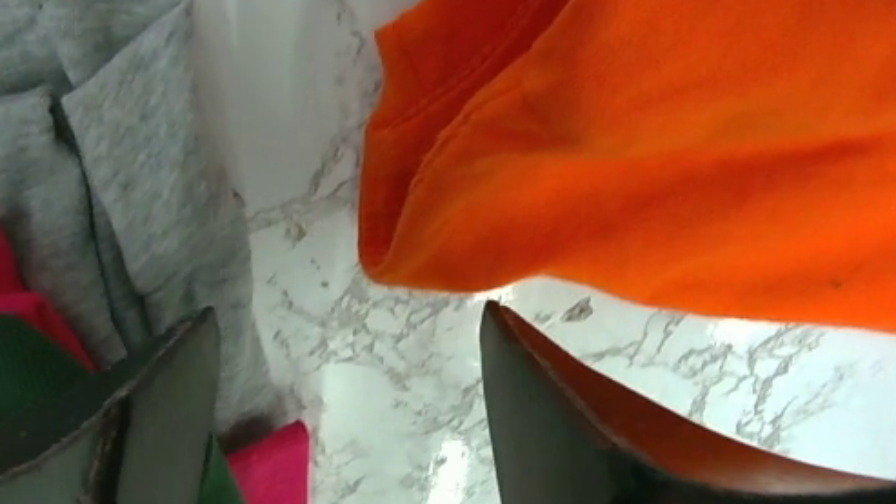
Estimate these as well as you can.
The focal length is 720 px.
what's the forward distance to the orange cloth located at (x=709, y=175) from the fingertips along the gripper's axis 1.9 cm.
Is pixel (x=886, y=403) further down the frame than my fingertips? Yes.
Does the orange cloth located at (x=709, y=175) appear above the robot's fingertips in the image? Yes.
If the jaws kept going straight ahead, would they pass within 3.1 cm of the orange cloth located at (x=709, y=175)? No.
